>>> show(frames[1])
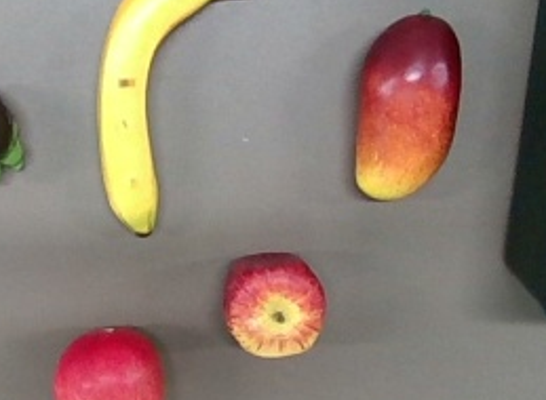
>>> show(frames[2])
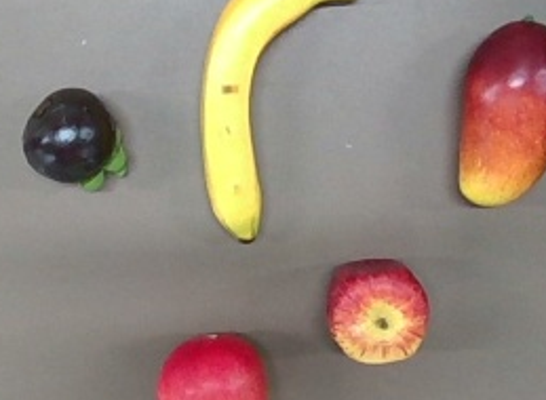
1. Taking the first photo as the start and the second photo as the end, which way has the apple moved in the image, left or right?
Right
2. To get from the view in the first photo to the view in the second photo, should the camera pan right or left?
Left
